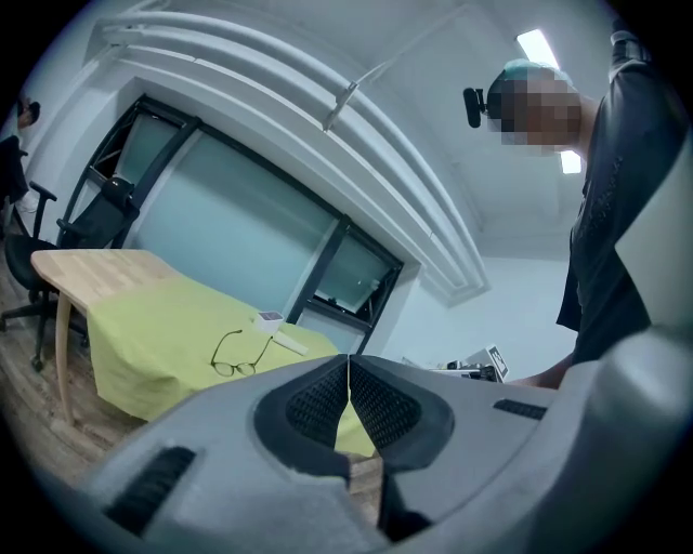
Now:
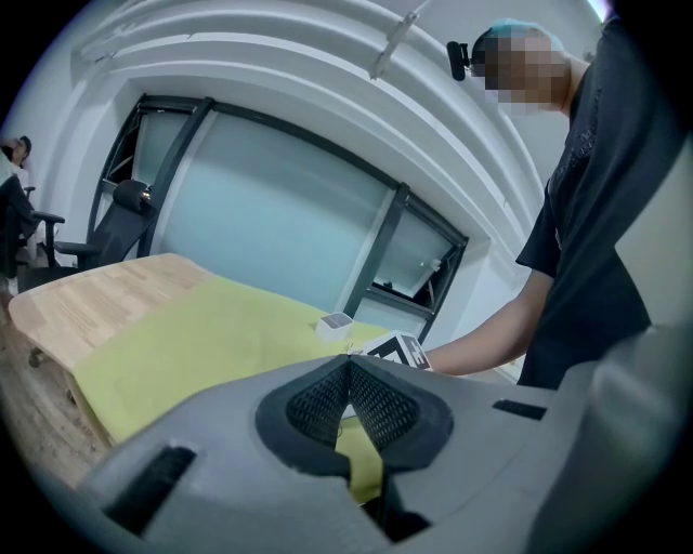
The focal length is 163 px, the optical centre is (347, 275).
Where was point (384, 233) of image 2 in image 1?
[326, 254]
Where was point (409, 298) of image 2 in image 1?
[351, 313]
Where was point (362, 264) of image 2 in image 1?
[305, 279]
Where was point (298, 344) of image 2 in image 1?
[237, 327]
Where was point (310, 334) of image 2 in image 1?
[250, 327]
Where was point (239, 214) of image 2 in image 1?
[206, 226]
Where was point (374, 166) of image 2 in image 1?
[323, 198]
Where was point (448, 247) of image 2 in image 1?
[386, 270]
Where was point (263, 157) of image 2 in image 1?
[233, 180]
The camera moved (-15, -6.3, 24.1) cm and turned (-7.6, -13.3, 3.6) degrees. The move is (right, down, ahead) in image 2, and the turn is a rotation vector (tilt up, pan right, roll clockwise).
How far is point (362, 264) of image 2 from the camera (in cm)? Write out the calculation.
Match in image 1: (305, 279)
Lens distortion: small
Without the rotation = (305, 279) rotated by (7.6, 13.3, -3.6) degrees = (343, 259)
Parallax in x = 343 - 362 = -19 px
Pixels from centre = 343 - 347 = -4 px
Depth = (focal length · move right - pixels from centre · move ahead) / parallax = (163 · (-15) - (-4) · 24.1) / (-19) = (-2445 - (-96.4)) / (-19) = -2348.6 / (-19) = 123.6 cm
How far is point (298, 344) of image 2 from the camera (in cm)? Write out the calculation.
Match in image 1: (237, 327)
Lens distortion: too large to triangulate
Estimated depth ≈ 49.1 cm
